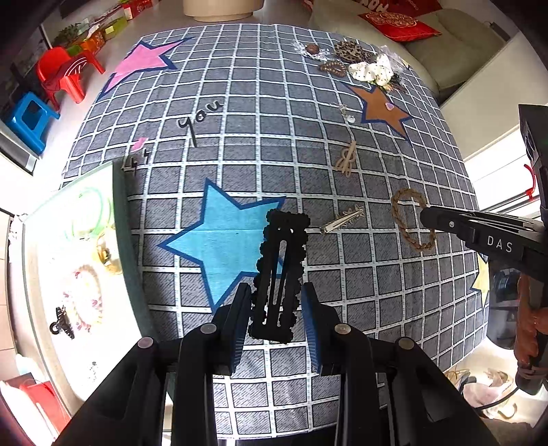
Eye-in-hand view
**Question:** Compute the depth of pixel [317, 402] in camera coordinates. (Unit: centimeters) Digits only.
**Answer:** 17.7

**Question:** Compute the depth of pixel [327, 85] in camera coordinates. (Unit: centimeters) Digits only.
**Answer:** 27.5

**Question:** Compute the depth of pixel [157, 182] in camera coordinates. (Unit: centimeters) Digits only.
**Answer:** 20.1

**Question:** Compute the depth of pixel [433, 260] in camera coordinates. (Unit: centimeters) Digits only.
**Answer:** 23.9

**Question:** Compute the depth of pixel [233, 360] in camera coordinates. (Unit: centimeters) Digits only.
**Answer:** 6.9

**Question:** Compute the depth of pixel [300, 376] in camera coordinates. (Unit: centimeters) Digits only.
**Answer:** 18.3

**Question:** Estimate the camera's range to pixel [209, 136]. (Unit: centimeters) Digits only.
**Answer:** 22.2

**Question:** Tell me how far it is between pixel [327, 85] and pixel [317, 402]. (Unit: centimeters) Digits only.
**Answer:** 44.1

